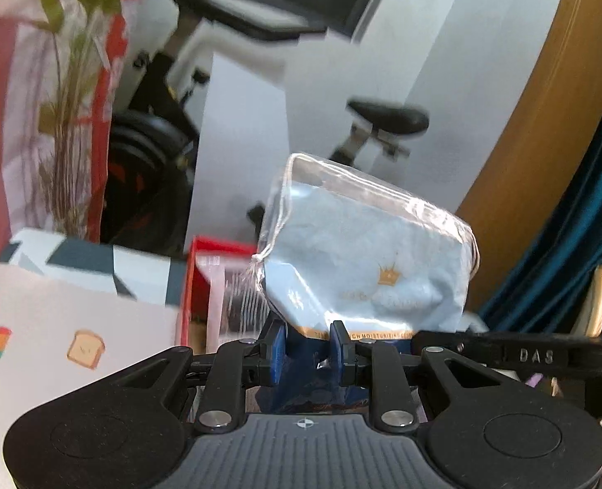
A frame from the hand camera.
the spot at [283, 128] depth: 38 in
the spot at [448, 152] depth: 32 in
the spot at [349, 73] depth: 39 in
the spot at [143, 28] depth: 24 in
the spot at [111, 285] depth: 14 in
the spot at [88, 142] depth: 20 in
